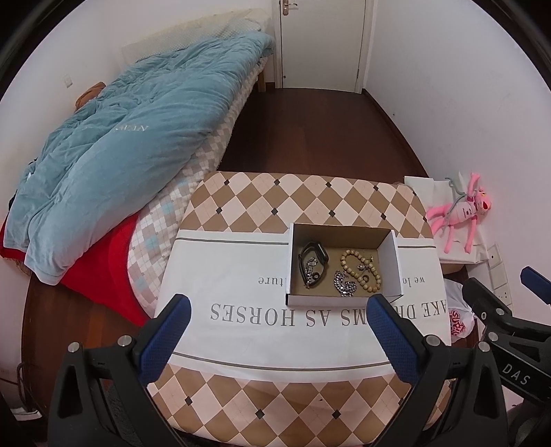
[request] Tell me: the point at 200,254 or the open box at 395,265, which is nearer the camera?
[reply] open box at 395,265
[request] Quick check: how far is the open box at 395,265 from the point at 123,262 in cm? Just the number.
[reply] 49.6
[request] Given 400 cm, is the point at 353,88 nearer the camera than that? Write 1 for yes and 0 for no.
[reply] 1
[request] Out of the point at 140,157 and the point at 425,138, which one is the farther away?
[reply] point at 425,138
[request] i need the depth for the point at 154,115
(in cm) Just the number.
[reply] 41.8
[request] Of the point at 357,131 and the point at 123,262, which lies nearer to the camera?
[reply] point at 123,262
